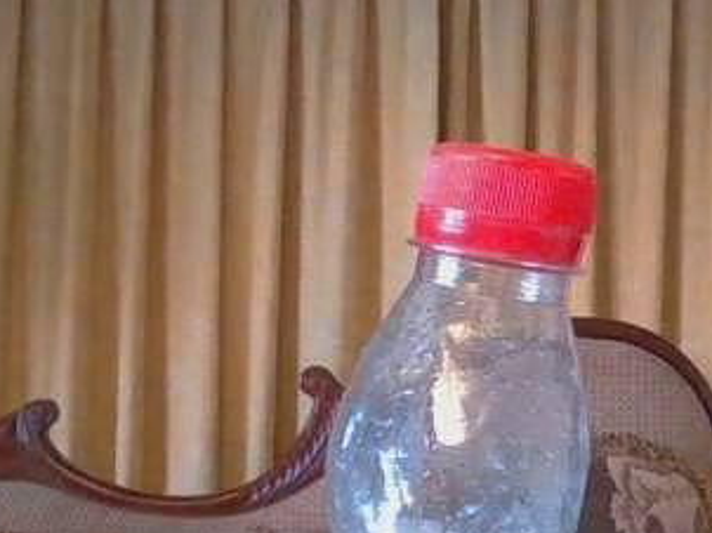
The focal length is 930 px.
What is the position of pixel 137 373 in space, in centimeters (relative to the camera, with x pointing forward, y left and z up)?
(238.8, 56.3, -28.1)

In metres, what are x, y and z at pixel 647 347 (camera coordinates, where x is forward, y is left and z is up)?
(1.803, -0.576, -0.162)

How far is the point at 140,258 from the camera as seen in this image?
241.6cm

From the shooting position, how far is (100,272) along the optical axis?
2.42 metres

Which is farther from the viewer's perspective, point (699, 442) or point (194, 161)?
point (194, 161)

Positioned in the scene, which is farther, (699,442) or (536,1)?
(536,1)

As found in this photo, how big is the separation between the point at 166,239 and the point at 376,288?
55.9 cm

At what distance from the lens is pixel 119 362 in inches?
94.81

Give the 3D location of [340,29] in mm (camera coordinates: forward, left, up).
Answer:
(2450, 38, 604)

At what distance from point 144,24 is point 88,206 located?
494mm

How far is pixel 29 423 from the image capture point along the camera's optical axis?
1.84 meters

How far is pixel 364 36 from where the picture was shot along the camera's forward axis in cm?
245.3

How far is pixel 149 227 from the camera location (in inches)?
95.64

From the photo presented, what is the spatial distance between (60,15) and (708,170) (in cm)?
173.5

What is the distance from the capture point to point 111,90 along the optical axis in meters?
2.48

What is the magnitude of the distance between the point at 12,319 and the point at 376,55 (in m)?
1.17

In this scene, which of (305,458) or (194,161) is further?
(194,161)

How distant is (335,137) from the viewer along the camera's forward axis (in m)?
2.42

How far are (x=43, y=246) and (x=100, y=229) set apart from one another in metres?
0.16

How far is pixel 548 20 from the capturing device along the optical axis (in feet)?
8.11

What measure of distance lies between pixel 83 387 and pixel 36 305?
0.25 meters
